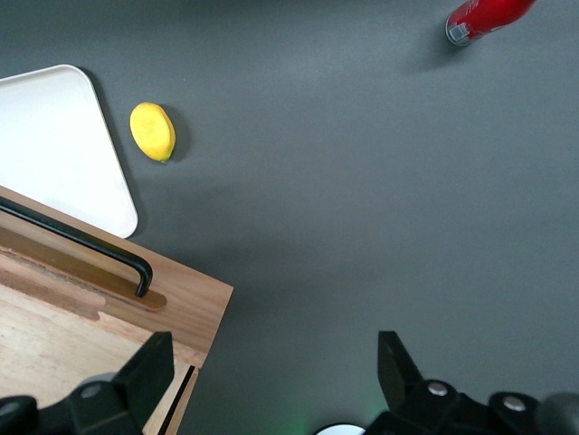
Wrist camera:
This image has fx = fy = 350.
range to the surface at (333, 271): 597 mm.
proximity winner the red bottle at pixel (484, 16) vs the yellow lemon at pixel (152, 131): The red bottle.
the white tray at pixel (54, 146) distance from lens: 530 mm.
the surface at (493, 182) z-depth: 568 mm.
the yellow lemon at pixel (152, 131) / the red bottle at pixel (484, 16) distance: 456 mm.
